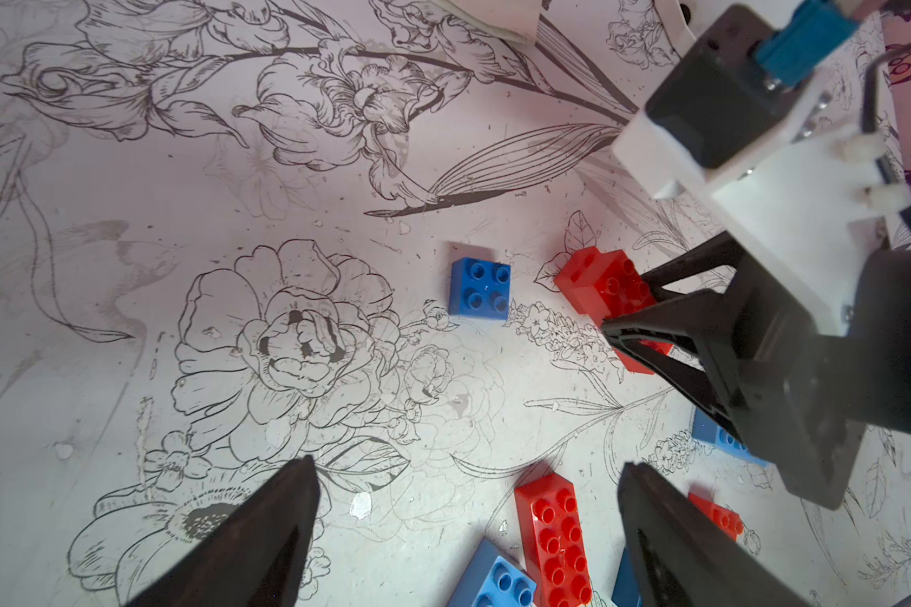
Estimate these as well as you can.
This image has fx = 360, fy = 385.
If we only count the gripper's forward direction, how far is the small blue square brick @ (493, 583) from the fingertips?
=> Around 4.3 cm to go.
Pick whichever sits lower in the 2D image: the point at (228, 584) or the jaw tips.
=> In the 2D image, the point at (228, 584) appears lower than the jaw tips.
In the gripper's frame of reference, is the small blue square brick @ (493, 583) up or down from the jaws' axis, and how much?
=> It's 13.8 cm down in the gripper's frame.
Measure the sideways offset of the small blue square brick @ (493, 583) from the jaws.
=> 1.2 cm to the right, approximately.
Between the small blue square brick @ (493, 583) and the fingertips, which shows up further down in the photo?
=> In the photo, the small blue square brick @ (493, 583) appears further down.
